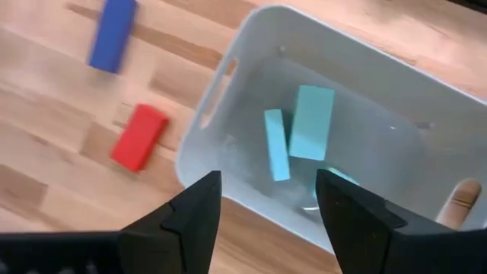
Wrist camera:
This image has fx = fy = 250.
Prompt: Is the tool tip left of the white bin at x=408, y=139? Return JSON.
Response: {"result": true}

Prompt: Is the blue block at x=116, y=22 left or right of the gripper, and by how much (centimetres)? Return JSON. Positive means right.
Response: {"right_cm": -13.9}

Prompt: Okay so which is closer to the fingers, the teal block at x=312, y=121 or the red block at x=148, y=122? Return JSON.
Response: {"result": "teal block"}

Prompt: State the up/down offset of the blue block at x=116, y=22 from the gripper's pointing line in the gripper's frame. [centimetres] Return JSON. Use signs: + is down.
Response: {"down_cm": -7.7}

